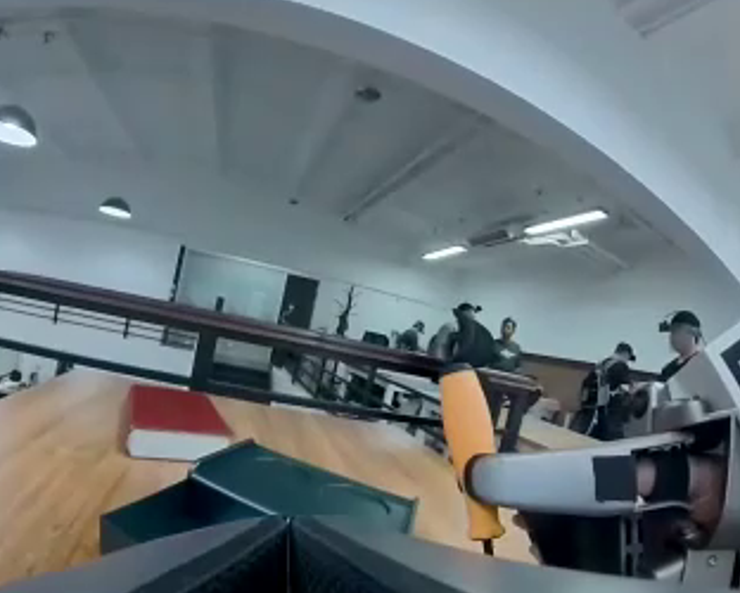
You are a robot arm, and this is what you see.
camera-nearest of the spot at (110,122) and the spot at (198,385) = the spot at (198,385)
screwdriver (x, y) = (468,428)
